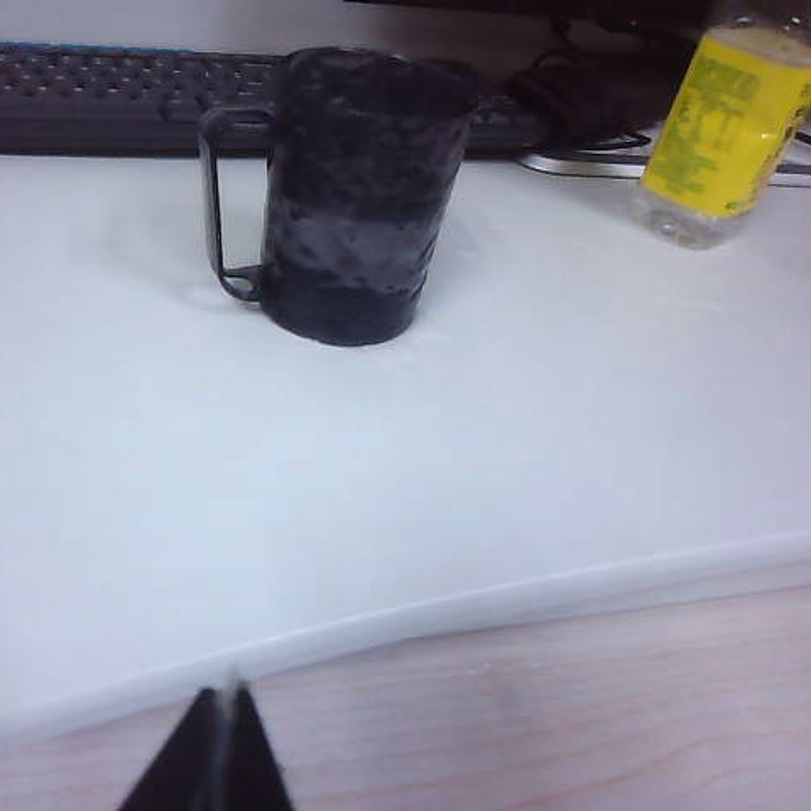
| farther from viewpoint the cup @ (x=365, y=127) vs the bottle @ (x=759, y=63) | bottle |
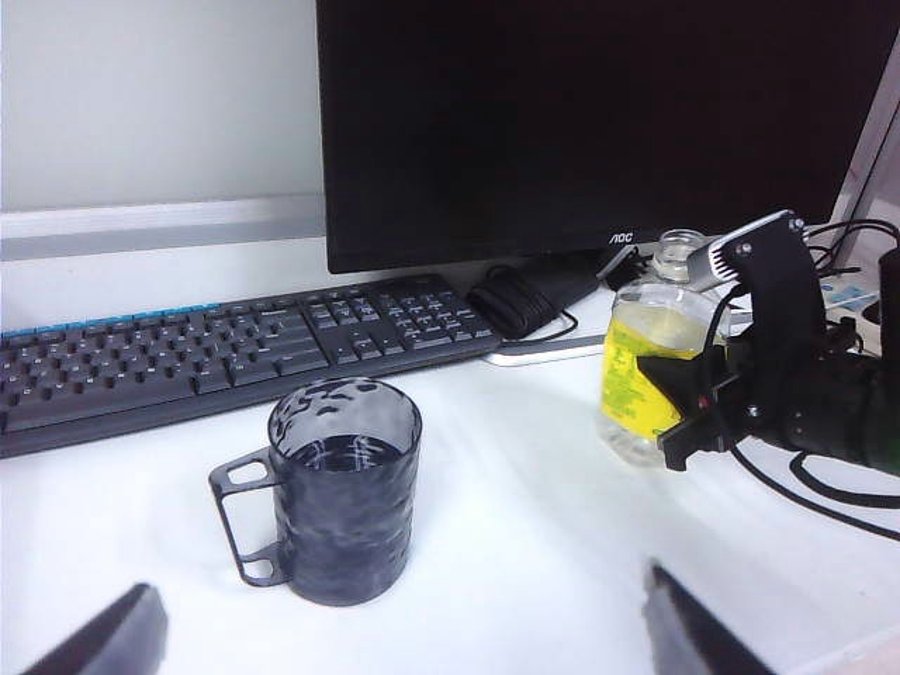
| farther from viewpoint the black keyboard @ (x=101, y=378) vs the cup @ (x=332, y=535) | black keyboard |
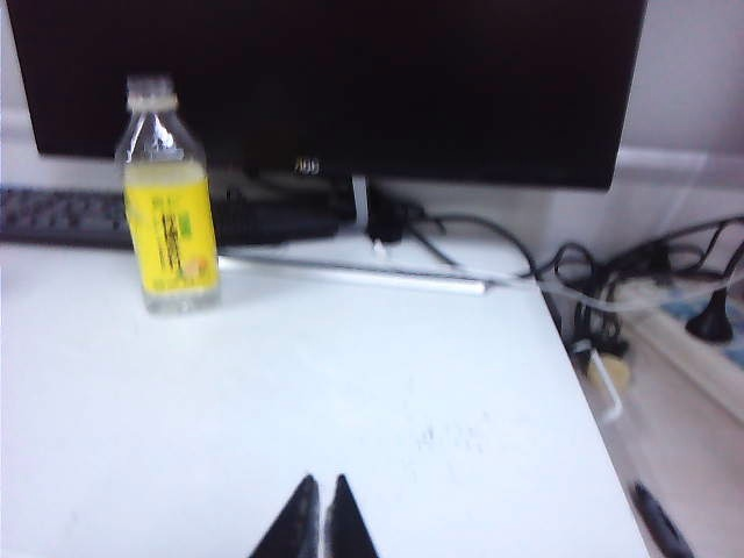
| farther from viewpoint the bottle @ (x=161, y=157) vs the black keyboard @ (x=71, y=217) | black keyboard |
